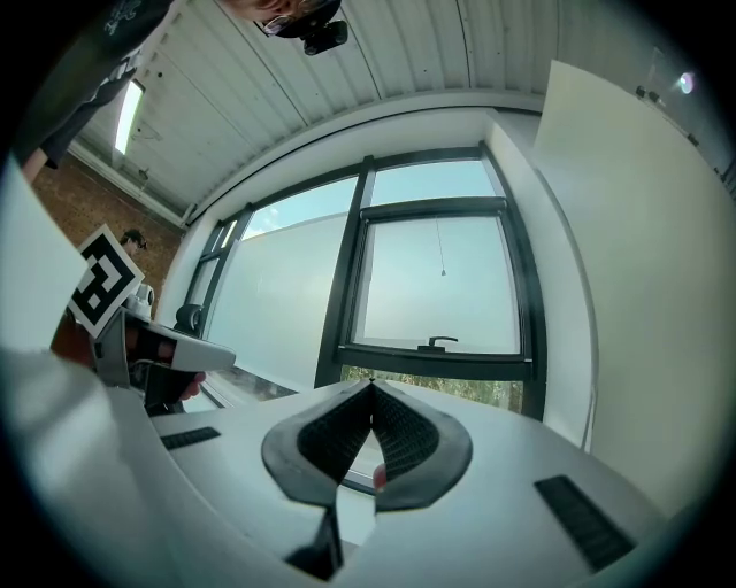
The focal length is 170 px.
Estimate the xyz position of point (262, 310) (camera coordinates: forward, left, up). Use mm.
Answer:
(1178, 810, -125)

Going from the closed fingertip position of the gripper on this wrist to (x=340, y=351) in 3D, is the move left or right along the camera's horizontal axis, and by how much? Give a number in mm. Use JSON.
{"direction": "left", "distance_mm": 135}

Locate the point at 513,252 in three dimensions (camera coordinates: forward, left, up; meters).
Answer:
(0.672, -0.673, 0.199)

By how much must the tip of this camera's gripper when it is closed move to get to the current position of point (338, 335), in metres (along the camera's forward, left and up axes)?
(0.706, 0.147, -0.149)

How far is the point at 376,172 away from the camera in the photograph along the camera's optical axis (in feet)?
4.238

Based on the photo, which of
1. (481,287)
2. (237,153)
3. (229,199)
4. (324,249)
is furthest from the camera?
(229,199)

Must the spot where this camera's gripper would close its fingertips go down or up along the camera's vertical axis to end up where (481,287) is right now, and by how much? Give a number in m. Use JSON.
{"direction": "up", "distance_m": 0.084}

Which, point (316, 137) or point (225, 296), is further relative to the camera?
point (225, 296)

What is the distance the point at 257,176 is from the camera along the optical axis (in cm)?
147.8

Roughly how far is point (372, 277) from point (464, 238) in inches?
21.95

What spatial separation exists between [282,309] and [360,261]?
0.633 metres

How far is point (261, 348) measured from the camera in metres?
1.071

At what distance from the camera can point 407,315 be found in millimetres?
831

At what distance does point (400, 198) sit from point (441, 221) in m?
0.346

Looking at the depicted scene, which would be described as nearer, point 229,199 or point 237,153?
point 237,153

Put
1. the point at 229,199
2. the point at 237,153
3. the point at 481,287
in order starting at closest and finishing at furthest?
the point at 481,287 → the point at 237,153 → the point at 229,199

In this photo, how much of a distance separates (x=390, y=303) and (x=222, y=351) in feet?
2.600

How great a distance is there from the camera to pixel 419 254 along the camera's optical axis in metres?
0.918

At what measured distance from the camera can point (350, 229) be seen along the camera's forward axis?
98.7 cm

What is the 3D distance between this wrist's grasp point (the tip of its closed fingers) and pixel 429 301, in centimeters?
76.9

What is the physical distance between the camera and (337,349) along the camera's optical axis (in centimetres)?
80.0

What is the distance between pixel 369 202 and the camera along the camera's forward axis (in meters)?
1.154

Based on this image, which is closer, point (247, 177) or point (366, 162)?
point (366, 162)

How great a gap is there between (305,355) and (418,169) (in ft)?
5.063

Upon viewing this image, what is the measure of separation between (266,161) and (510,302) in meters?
2.346

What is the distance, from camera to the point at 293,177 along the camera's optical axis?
4.960 feet

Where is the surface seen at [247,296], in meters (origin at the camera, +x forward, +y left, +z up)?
(1.306, 1.052, -0.024)
